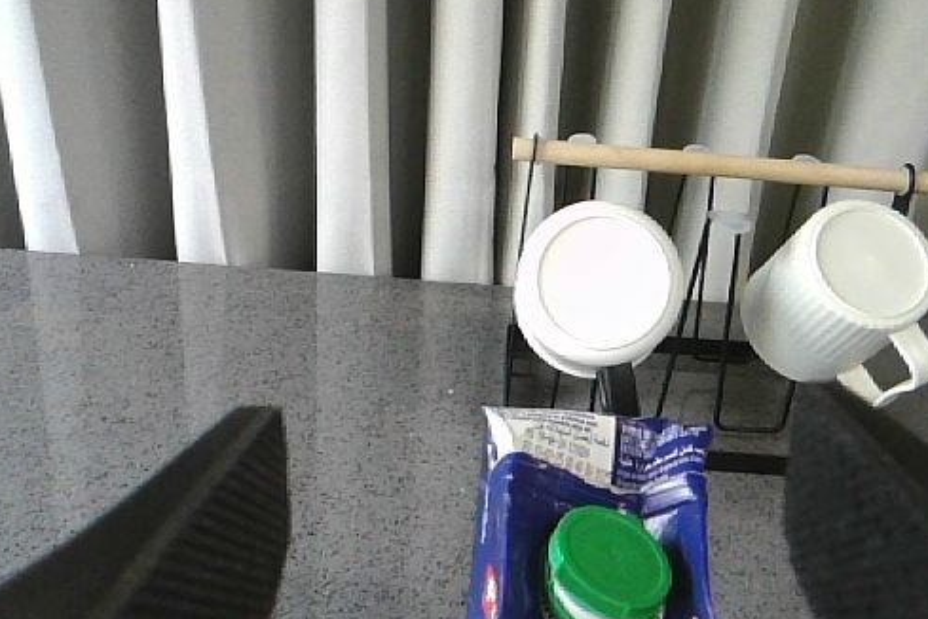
> Looking at the cup @ 849,287, how wide is it, in cm?
10.0 cm
> How far is the cup @ 849,287 from the mug rack @ 612,392, in cm?
13.5 cm
